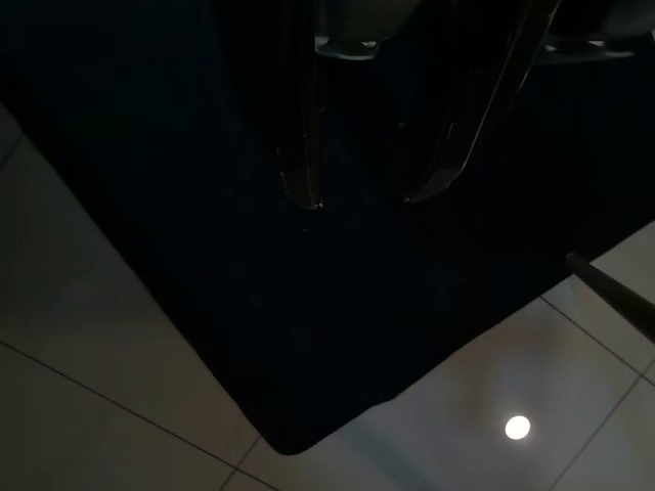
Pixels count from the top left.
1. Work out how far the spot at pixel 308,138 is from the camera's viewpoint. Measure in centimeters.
7.7cm
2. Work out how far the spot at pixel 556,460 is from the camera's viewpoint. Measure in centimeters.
84.9cm
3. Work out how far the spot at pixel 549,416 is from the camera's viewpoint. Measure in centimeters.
83.0cm
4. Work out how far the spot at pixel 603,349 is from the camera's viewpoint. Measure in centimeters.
81.7cm
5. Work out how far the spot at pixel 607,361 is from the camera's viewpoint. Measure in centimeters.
82.6cm
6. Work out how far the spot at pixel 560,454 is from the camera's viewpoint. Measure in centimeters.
84.7cm
